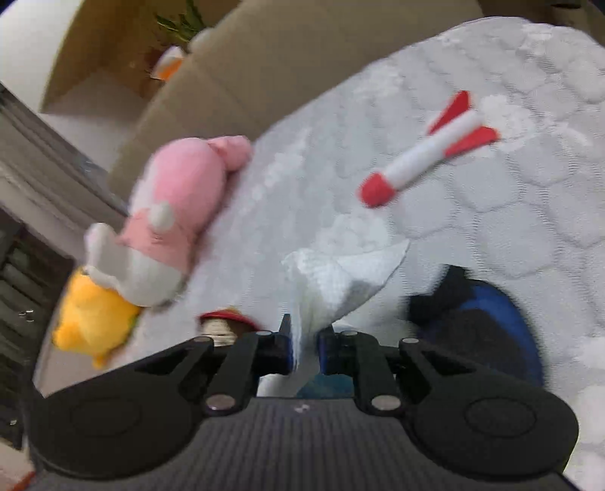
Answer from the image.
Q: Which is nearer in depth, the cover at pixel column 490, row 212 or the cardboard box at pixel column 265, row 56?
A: cover
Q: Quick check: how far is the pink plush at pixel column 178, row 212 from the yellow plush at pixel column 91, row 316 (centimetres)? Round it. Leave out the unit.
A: 37
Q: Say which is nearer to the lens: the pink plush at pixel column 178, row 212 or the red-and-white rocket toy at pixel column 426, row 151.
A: red-and-white rocket toy
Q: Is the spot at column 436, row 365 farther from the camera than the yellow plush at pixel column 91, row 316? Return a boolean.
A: false
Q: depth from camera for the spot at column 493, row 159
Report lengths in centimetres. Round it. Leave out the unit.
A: 22
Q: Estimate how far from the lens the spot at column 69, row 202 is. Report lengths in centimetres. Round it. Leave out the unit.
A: 128
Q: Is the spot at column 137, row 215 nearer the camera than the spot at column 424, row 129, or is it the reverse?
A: spot at column 424, row 129
